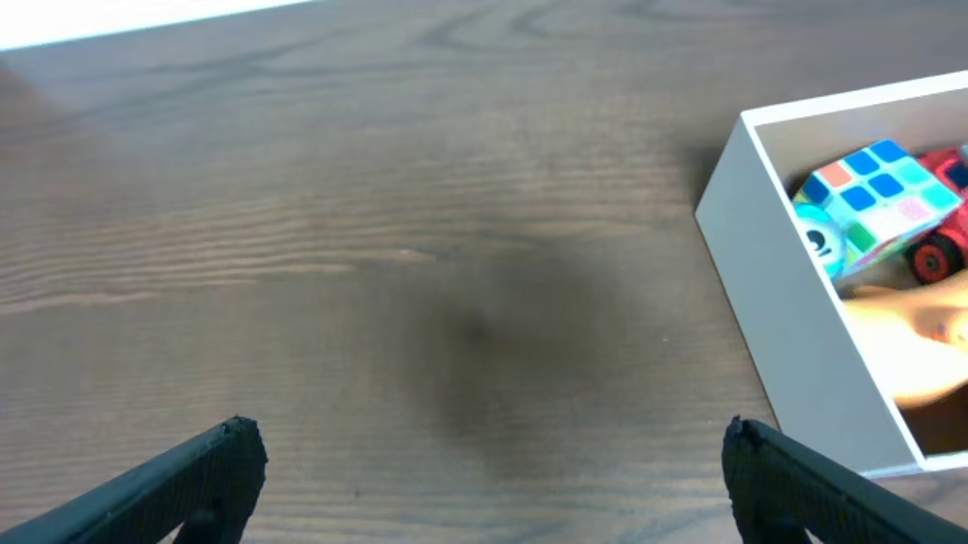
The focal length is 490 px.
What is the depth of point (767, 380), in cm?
29.2
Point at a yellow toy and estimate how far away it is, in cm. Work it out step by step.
Pixel: (909, 324)
Opposite edges: (906, 291), (924, 404)
Size in the image = sqrt((924 - 906)**2 + (404 - 291)**2) = 114 px
True size ~ 5.6 cm
Distance from the camera = focal length * true size / size in the image = 490 * 5.6 / 114 = 24.1 cm
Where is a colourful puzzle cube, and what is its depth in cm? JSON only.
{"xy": [879, 194], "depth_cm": 28.1}
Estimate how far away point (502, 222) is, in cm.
37.2
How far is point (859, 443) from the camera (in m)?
0.214
